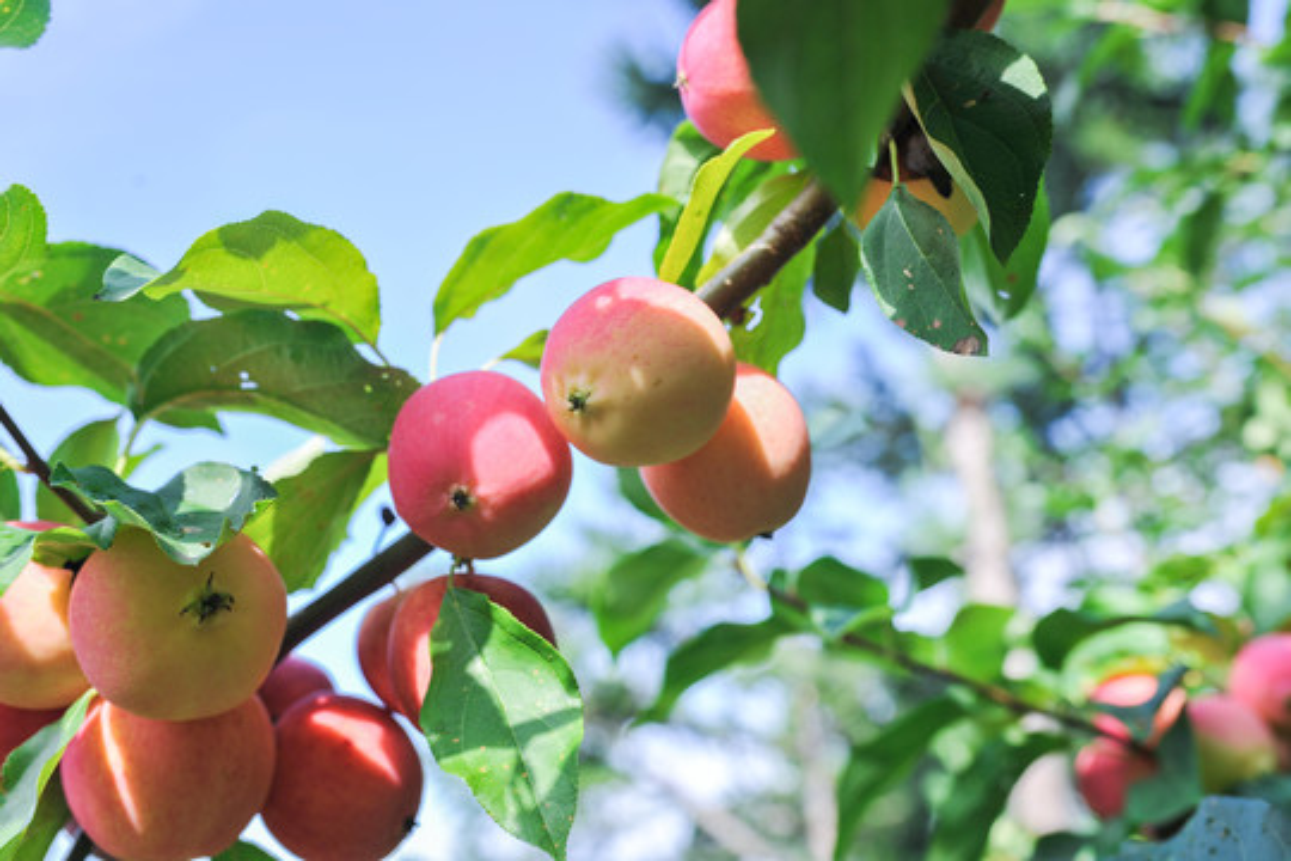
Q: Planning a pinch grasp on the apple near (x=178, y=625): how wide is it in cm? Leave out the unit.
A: 4.5
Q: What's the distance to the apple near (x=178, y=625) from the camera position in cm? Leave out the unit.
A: 34.9
